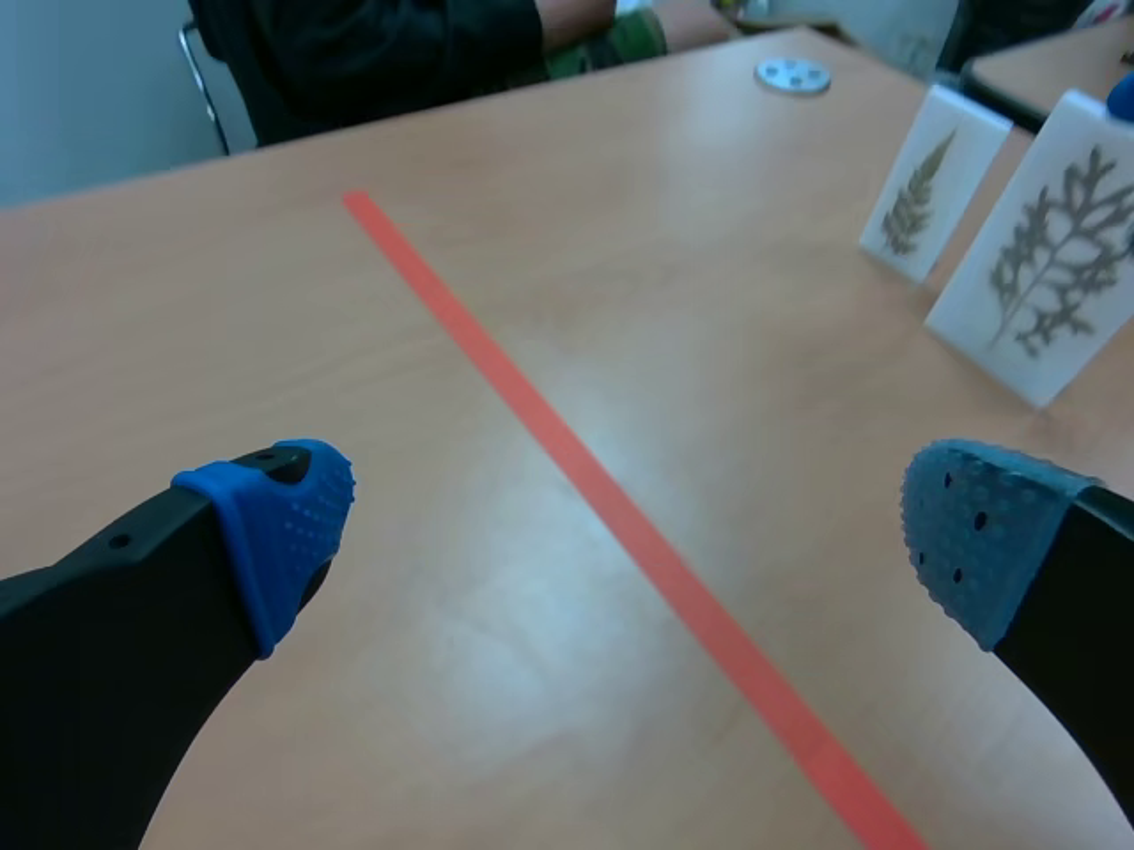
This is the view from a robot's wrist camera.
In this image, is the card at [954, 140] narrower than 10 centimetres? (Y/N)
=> Y
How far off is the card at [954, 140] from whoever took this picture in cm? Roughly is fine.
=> 43 centimetres
